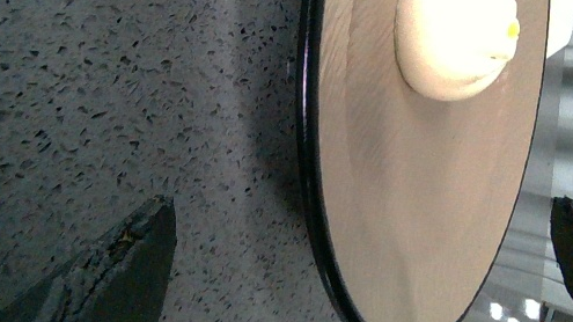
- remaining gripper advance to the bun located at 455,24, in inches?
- around 3.1 in
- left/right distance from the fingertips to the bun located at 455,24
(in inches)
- right 1.6 in
